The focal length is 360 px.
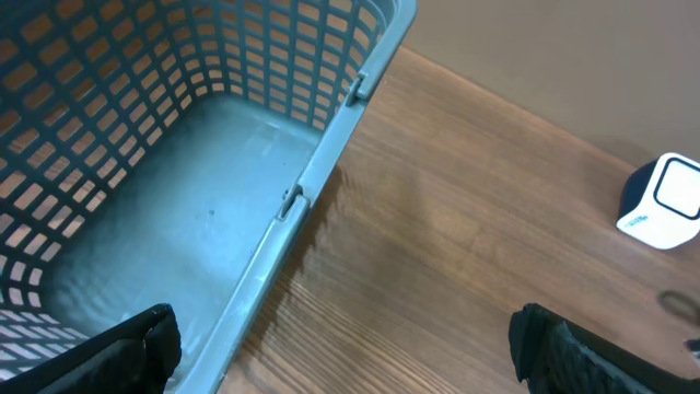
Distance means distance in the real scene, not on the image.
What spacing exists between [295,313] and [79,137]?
1.039ft

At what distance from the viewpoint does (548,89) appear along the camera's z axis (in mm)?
623

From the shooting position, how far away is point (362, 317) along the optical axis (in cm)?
45.1

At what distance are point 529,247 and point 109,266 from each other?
0.57m

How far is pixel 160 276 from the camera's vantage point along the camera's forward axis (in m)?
0.43

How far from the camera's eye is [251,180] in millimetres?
506

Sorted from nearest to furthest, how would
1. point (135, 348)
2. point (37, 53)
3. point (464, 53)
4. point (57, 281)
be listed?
point (135, 348) → point (37, 53) → point (57, 281) → point (464, 53)

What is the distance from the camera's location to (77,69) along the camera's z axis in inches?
13.96

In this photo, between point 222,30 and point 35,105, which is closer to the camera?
point 35,105

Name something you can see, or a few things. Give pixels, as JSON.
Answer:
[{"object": "blue mesh basket", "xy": [293, 208]}]

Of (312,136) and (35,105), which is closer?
(35,105)

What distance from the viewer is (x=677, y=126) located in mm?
562

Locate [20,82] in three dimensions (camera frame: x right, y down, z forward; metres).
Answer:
(-0.291, -0.101, 0.309)

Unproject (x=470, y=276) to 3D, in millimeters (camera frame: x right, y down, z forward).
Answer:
(169, 111, 499)

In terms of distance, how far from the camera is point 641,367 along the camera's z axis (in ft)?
0.20

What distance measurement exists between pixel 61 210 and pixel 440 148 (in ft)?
1.77

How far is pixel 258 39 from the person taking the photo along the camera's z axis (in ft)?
1.45

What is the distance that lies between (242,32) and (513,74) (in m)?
0.47
